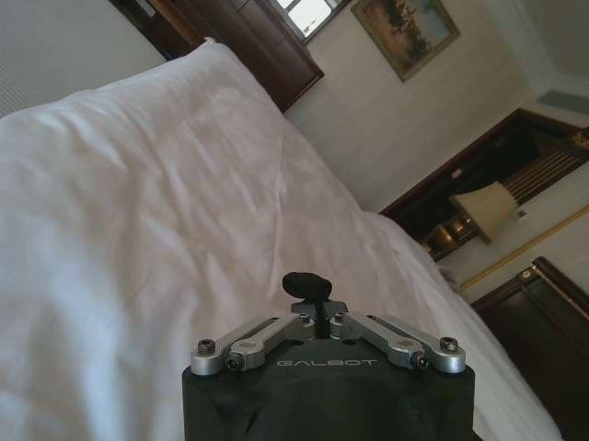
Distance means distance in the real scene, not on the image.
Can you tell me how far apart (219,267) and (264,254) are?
0.112m

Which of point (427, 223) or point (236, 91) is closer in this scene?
point (236, 91)

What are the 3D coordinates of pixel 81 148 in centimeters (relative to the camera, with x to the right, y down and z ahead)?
(-20.1, -7.3, 33.7)

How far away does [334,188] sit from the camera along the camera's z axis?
1282 mm

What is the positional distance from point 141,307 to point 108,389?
2.60 inches

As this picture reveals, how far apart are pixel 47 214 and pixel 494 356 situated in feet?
4.304

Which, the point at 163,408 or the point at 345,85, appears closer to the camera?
the point at 163,408

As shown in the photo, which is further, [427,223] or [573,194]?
[427,223]

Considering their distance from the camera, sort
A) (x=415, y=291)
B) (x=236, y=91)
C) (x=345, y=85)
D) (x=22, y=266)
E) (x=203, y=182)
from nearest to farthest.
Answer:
(x=22, y=266) → (x=203, y=182) → (x=236, y=91) → (x=415, y=291) → (x=345, y=85)

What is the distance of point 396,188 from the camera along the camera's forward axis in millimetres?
3792

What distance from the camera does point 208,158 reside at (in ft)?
1.827

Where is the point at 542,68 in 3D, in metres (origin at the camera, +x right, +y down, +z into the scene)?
(2.246, -1.443, 3.290)

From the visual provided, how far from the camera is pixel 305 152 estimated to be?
124.4cm

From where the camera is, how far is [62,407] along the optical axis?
0.651ft

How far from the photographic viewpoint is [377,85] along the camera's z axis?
10.829ft

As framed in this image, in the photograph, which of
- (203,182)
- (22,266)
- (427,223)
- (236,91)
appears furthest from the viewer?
(427,223)

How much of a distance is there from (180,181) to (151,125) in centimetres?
9.7

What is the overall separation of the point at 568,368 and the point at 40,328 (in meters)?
2.194

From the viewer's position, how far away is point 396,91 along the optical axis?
131.10 inches

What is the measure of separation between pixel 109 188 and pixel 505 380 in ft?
3.724

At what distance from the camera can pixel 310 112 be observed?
3.381 metres

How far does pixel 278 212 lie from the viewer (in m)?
0.626

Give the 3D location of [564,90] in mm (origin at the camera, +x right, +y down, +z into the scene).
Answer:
(2330, -1182, 3133)
